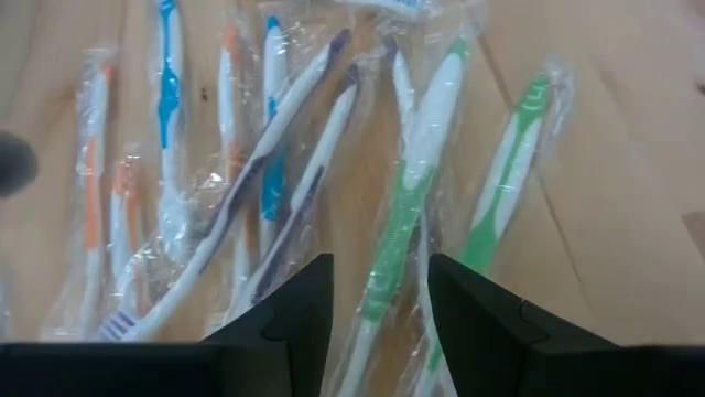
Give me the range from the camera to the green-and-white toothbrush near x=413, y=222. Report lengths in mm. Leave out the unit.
140
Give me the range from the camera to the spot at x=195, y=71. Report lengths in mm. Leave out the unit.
201
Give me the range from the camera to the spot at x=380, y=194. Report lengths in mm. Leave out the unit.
154
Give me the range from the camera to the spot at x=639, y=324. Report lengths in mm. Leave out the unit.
121
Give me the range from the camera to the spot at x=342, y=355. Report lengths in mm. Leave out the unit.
133
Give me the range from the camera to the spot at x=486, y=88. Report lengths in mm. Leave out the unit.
165
